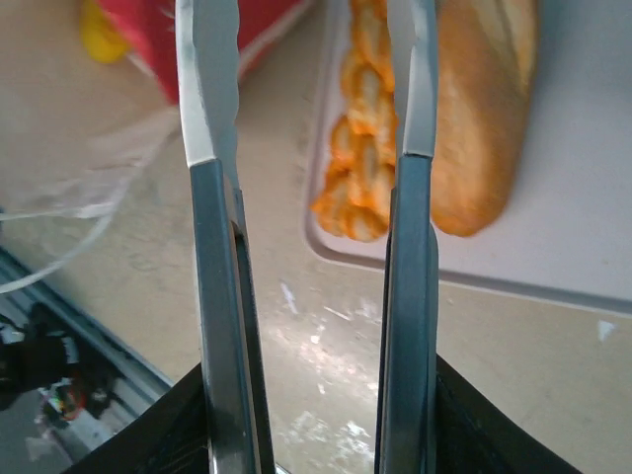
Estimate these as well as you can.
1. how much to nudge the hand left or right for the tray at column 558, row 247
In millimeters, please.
162 mm right to line up with the tray at column 558, row 247.
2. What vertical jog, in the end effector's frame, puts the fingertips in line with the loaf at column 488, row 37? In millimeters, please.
The TCP, moving up or down in the gripper frame to center on the loaf at column 488, row 37, needs to go 71 mm up.
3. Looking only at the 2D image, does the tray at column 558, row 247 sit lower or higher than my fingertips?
The tray at column 558, row 247 is higher in the 2D image.
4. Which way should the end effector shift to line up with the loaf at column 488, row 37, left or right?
Right, as far as I can tell.
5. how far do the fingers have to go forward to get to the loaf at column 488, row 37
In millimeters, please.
I'd say 207 mm.
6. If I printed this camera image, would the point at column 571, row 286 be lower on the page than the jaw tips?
No.
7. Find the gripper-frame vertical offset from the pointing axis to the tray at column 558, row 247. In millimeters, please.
The gripper's vertical error to the tray at column 558, row 247, expressed in its own frame, is 56 mm down.
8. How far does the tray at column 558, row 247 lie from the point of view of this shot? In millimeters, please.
Somewhere near 262 mm.
